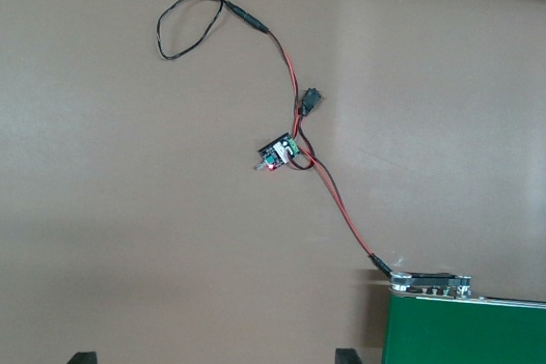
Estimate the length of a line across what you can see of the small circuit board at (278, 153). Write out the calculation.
Real size: about 6.6 cm
Edges: (255, 167), (295, 143)
Size in pixels = sqrt((295 - 255)^2 + (167 - 143)^2) = 47 px
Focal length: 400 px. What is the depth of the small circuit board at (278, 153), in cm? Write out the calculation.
Depth = focal length * real size / size in pixels = 400 * 6.6 / 47 = 56.2 cm
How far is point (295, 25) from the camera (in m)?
0.564
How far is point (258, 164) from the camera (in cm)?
57.7
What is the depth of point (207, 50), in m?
0.564
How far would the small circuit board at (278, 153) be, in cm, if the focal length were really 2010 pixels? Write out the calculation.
Depth = focal length * real size / size in pixels = 2010 * 6.6 / 47 = 282.3 cm
